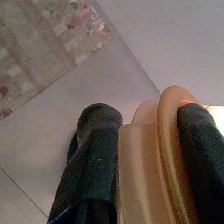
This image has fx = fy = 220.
Question: the depth at the orange lidded container at (x=156, y=158)?
(A) 7 cm
(B) 13 cm
Answer: (A)

Question: What depth does the camera see point (x=22, y=40) at?
(A) 254 cm
(B) 60 cm
(C) 123 cm
Answer: (B)

Question: Between point (x=166, y=40) and point (x=79, y=70), which is further from where the shot was taken?
(A) point (x=166, y=40)
(B) point (x=79, y=70)
Answer: (B)

Question: How far from the camera would you say point (x=44, y=47) is?
(A) 35 cm
(B) 11 cm
(C) 20 cm
(D) 61 cm
Answer: (D)

